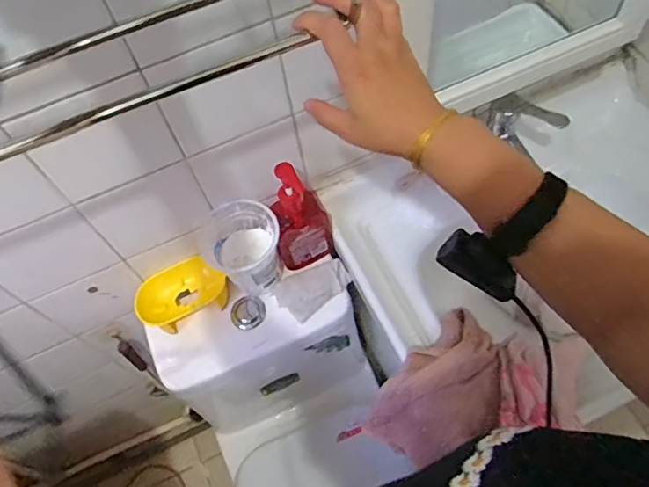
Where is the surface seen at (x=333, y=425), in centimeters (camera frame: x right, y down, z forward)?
(1.9, 36.6, 108.2)

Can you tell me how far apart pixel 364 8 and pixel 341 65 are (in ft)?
0.155

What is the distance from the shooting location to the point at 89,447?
1.485 metres

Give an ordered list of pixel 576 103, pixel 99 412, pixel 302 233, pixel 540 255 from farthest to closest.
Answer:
pixel 99 412 → pixel 576 103 → pixel 302 233 → pixel 540 255

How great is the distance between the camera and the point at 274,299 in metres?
0.904

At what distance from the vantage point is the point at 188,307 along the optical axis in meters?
0.880

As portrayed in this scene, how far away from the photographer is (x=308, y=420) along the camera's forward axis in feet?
3.544

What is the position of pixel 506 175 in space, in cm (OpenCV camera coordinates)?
(14.4, -5.4, 42.3)

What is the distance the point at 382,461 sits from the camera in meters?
1.054

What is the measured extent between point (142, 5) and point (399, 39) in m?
0.259

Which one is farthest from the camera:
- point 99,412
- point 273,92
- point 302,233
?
point 99,412

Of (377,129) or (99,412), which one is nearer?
(377,129)

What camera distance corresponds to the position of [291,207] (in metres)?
0.813

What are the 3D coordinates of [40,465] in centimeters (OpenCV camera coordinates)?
(-75.7, 59.1, 143.0)

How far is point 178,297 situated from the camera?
91.6cm

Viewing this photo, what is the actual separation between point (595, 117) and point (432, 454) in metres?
0.668

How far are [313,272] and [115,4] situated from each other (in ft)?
1.702

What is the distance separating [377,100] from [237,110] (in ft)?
0.945

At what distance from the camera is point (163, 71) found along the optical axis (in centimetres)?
58.7

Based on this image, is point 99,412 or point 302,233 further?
point 99,412

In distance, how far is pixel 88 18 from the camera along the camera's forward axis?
1.660 feet

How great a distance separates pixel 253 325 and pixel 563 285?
1.918 ft

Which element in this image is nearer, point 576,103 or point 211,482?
point 576,103
